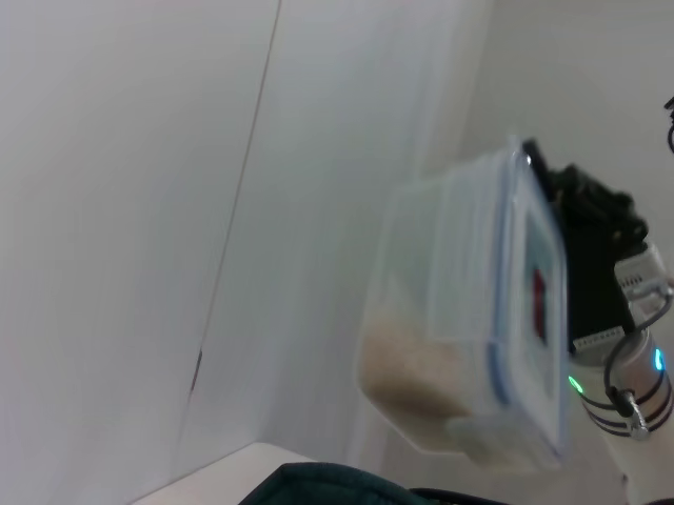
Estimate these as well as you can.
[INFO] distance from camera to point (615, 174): 146.5 centimeters
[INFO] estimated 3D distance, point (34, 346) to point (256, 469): 38.7 centimeters
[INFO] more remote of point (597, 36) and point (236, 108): point (597, 36)
